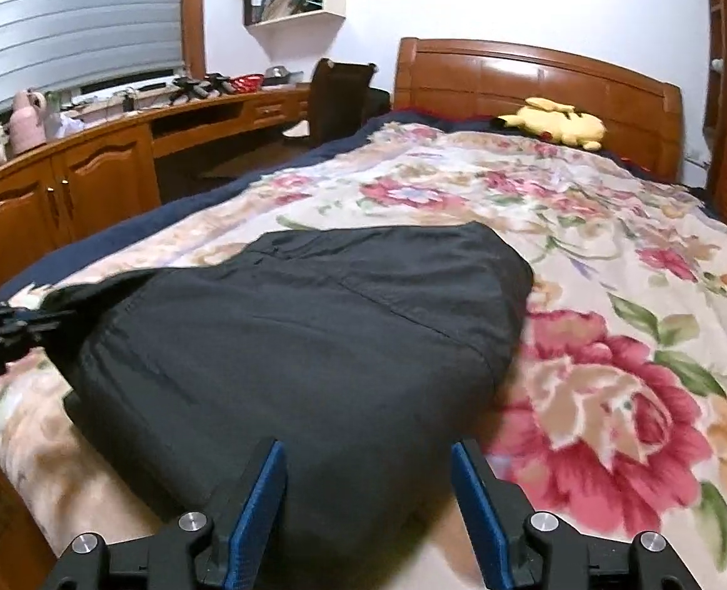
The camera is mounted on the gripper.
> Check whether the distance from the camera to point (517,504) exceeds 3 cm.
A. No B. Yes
B. Yes
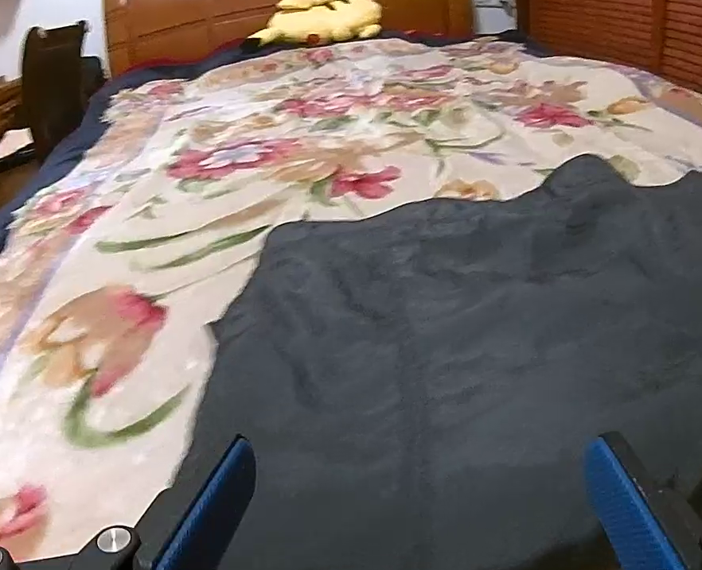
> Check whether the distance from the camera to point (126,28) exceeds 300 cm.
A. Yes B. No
B. No
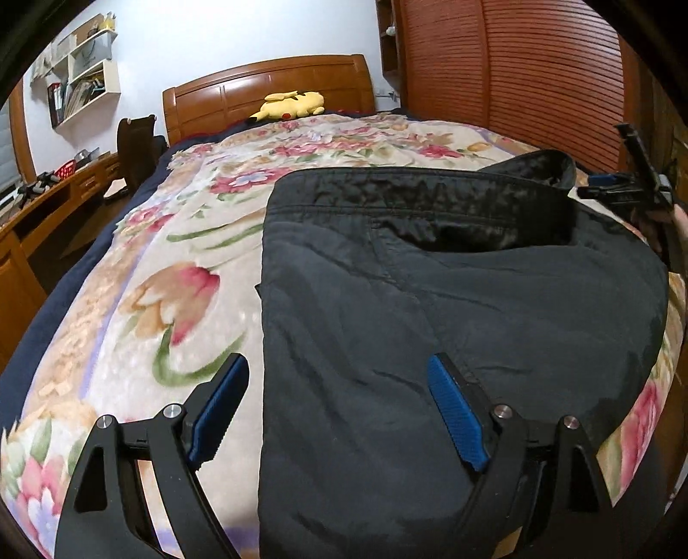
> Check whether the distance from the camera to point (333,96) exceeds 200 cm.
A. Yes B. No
B. No
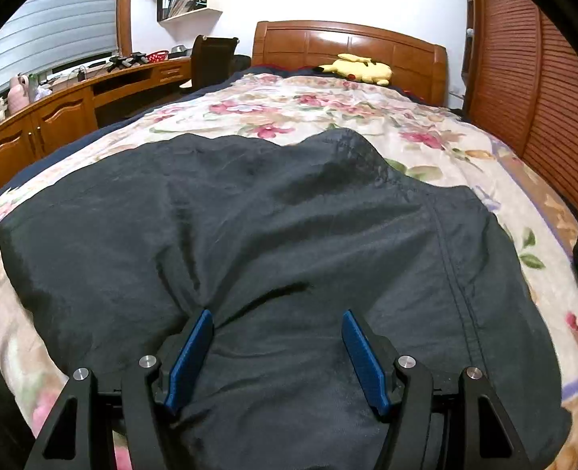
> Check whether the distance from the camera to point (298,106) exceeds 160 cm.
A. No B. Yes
A. No
